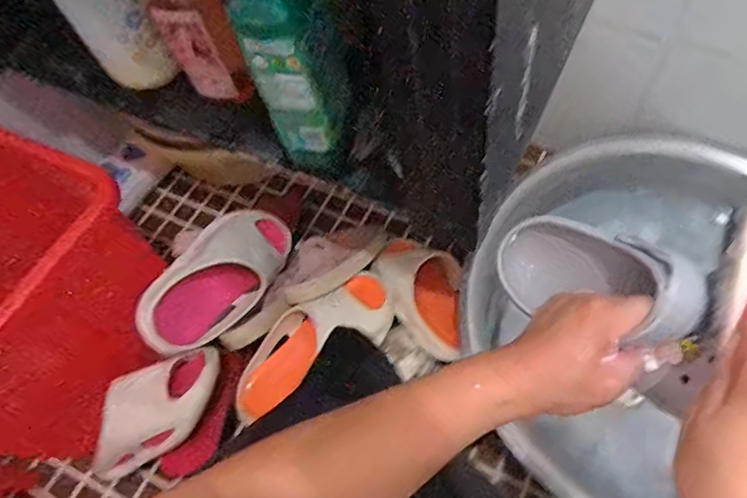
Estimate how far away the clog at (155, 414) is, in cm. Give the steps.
Endpoints: (215, 348), (93, 474)
Real span ≈ 23.5 cm
Span in pixels = √((215 − 93)² + (474 − 348)²) = 175 px
Focal length ≈ 520 px
Distance from the camera = focal length × real span / span in pixels = 520 × 23.5 / 175 = 69.8 cm
